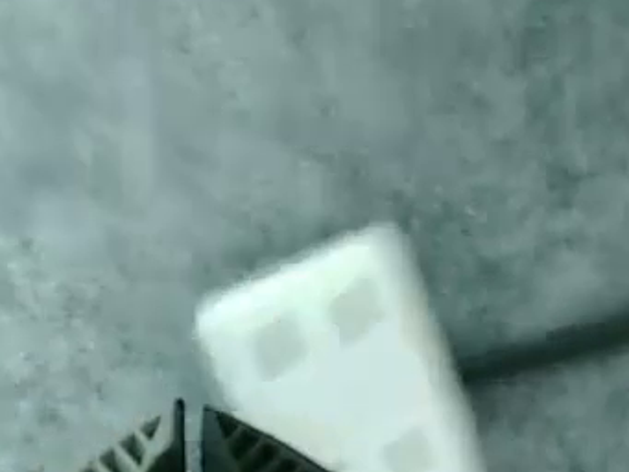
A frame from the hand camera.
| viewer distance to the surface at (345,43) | 145 mm |
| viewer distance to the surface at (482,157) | 151 mm |
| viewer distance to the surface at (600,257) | 157 mm |
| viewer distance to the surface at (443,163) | 150 mm |
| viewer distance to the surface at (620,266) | 157 mm |
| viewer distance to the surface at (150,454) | 108 mm |
